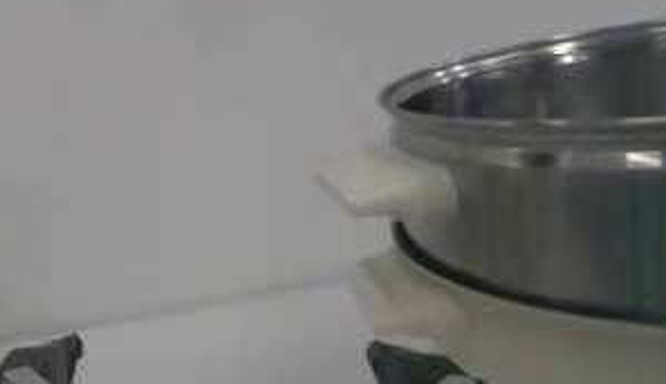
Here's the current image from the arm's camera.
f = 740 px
* **point 588,95/point 353,324 farther from lens:** Point 353,324
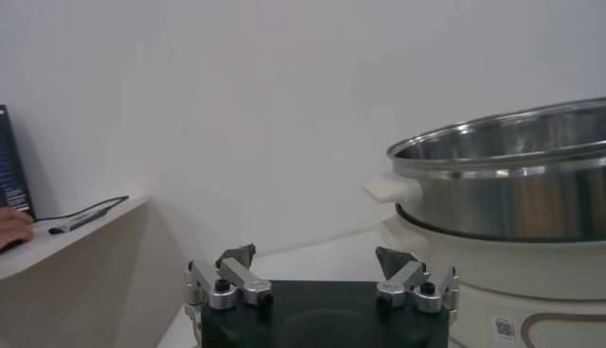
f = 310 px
* **point 547,60/point 518,223 farther from lens:** Point 547,60
